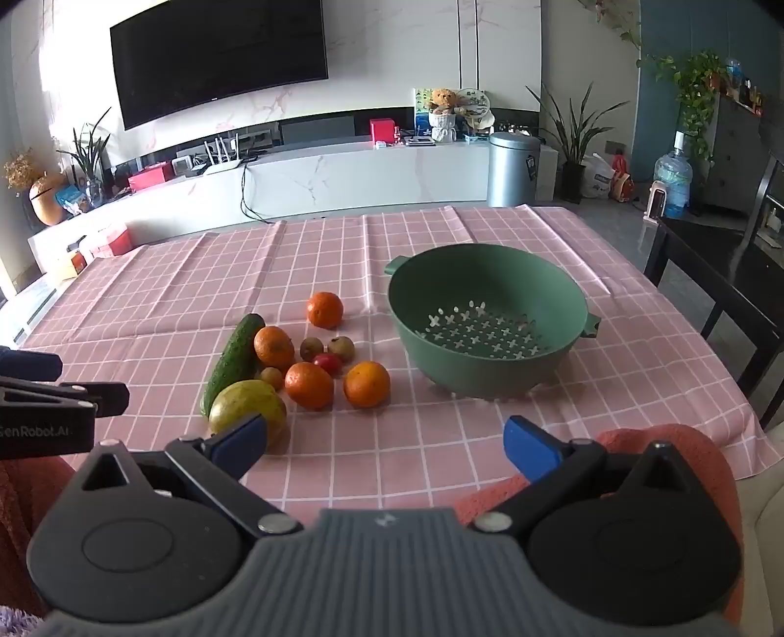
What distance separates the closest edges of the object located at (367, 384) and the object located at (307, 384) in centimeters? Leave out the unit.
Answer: 1.2
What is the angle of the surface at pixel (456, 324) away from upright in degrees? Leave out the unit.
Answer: 84
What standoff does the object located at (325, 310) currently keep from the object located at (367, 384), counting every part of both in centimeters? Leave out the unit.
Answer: 10.0
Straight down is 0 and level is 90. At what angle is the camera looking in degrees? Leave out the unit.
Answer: 52
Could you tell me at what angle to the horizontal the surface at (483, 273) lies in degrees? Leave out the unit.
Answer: 76
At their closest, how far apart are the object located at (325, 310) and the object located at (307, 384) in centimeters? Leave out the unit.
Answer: 9.0
